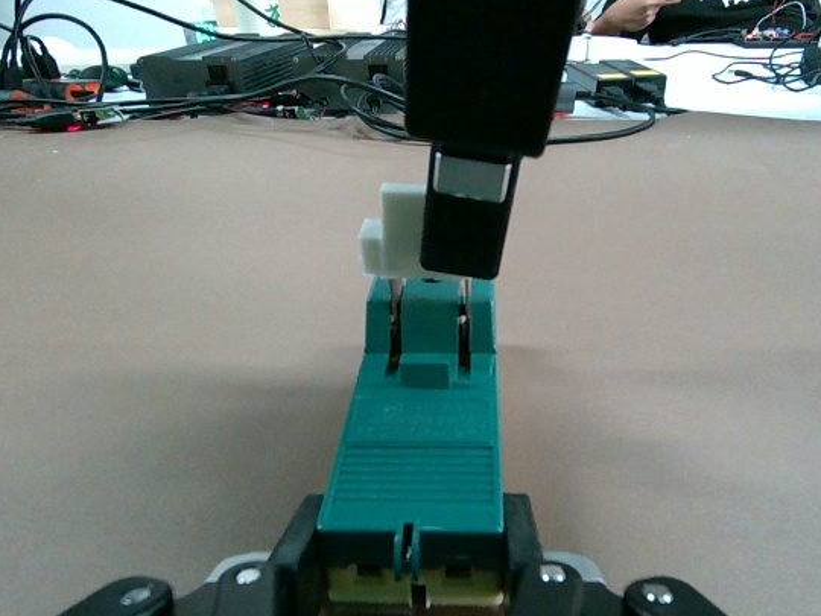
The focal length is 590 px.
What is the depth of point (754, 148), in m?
0.494
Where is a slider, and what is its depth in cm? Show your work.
Position in the image: (386, 238)
Endpoints: (399, 184), (401, 277)
Size in the image = sqrt((401 - 399)**2 + (277 - 184)**2) = 93 px
Physical size ~ 2.7 cm
Depth = focal length * physical size / size in the image = 590 * 2.7 / 93 = 17.1 cm
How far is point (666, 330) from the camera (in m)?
0.256
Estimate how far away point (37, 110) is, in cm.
61.6
